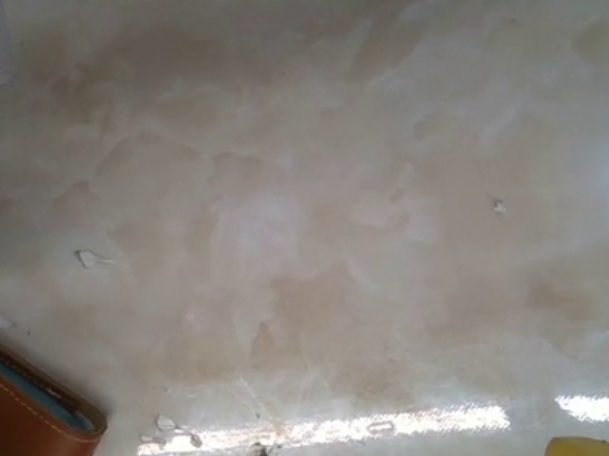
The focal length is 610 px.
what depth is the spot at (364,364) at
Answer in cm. 22.1 centimetres
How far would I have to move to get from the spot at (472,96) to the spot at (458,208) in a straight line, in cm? 3.7 centimetres
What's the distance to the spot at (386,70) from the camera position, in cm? 20.6 centimetres
